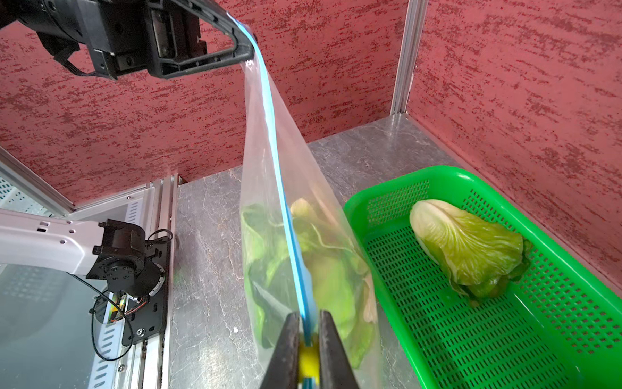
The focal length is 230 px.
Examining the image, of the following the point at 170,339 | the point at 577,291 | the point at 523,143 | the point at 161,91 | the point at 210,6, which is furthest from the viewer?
the point at 161,91

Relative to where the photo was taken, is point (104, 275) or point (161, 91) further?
point (161, 91)

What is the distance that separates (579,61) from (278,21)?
534 millimetres

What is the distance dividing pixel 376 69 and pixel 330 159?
285 mm

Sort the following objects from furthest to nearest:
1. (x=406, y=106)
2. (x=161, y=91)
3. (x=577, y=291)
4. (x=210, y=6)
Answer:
1. (x=406, y=106)
2. (x=161, y=91)
3. (x=577, y=291)
4. (x=210, y=6)

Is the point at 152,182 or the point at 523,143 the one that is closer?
the point at 523,143

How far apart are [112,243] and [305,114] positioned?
54.1 centimetres

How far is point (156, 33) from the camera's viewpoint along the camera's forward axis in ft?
0.550

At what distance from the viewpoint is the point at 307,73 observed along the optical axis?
62.2 centimetres

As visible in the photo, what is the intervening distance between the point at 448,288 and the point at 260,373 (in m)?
0.337

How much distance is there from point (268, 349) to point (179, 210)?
0.473 m

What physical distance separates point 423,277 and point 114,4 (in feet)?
1.633

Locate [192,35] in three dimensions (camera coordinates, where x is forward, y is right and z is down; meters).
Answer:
(0.190, -0.098, -0.122)

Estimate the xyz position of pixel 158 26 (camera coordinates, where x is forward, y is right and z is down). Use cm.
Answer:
(16.7, -11.2, -11.4)

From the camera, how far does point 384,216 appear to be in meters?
0.482

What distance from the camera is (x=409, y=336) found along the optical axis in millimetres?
290

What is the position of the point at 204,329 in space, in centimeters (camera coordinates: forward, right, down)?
(40.7, -18.9, 22.3)

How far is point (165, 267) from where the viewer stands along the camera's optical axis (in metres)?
0.479

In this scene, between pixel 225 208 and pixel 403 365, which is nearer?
pixel 403 365

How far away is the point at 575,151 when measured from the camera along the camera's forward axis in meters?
0.405

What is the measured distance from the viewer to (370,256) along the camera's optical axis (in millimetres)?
459

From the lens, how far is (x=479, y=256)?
0.347m

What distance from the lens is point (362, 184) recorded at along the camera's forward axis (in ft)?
1.919
